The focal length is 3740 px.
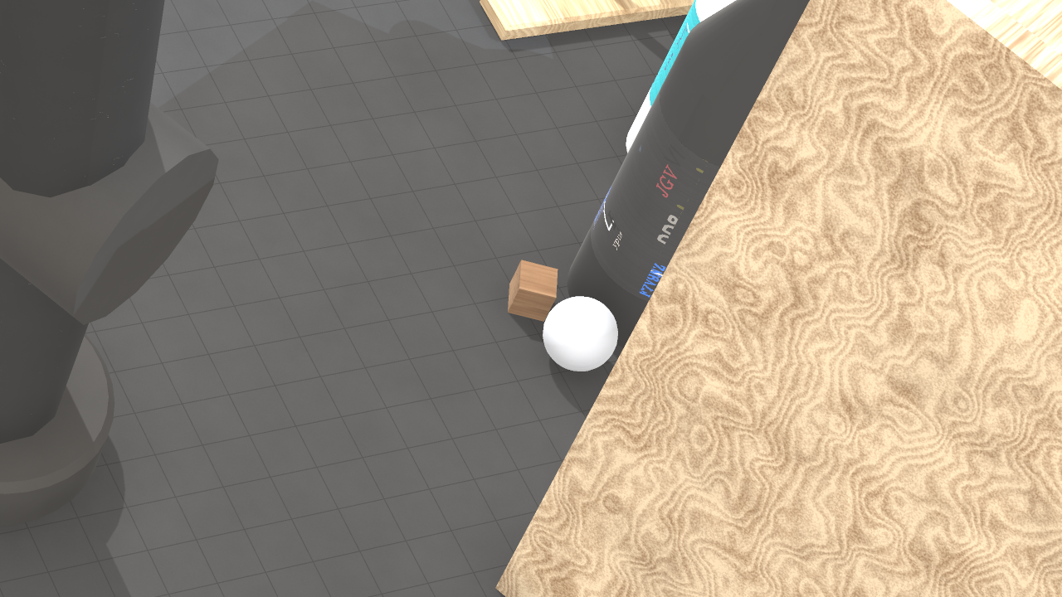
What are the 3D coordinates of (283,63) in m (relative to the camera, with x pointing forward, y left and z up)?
(2.064, 0.137, 0.130)

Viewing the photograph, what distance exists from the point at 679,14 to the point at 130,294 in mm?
561

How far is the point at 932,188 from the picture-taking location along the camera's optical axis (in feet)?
5.17

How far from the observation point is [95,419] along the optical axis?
182.0cm

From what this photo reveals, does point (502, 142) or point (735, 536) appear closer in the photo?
point (735, 536)

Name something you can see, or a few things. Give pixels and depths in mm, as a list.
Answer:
- ball (580,333): 1958 mm

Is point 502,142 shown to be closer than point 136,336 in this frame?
No

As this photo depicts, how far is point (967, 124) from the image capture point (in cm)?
154.6

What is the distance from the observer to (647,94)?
2.09 metres

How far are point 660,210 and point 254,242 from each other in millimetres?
217

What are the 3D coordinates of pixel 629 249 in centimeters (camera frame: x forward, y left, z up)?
(196.3, -5.2, 2.5)

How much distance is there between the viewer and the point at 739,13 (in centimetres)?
186.8

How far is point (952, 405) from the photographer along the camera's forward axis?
5.344ft

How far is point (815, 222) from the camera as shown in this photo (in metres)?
1.62

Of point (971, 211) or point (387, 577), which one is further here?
point (387, 577)

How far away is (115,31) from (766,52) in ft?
1.42

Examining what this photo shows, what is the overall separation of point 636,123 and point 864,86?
531 mm

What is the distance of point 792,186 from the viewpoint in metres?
1.62
